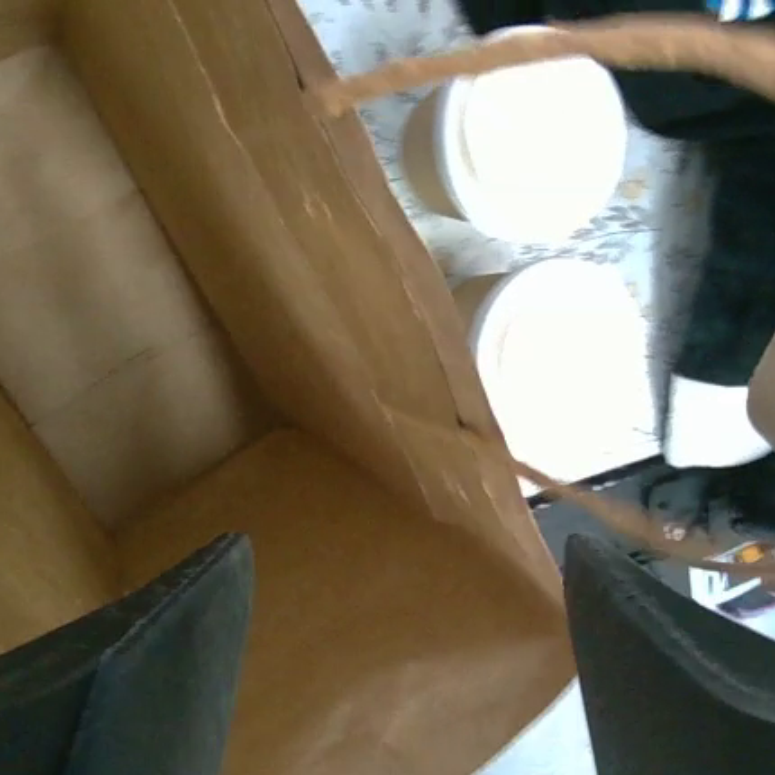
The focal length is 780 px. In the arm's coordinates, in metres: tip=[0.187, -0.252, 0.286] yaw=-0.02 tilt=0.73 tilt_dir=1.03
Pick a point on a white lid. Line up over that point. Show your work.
White lid: at (532, 118)
Going straight down, the gripper lands at: (193, 351)
Offset right in the image ≈ 0.133 m
Offset up in the image ≈ 0.106 m
Image right, in the arm's axes = (cos(yaw), sin(yaw)) = (cos(-0.02), sin(-0.02)) = (1.000, -0.020)
Image up, in the arm's axes = (-sin(yaw), cos(yaw)) = (0.020, 1.000)
Move = offset right × image right + offset up × image up = 0.133 × (1.000, -0.020) + 0.106 × (0.020, 1.000) = (0.135, 0.103) m
Goal = tip + move = (0.187, -0.252) + (0.135, 0.103) = (0.322, -0.149) m
Length of the move = √(0.135² + 0.103²) = 0.170 m
Lined up before the move (within 0.02 m)? 0.170 ≥ 0.02, so no
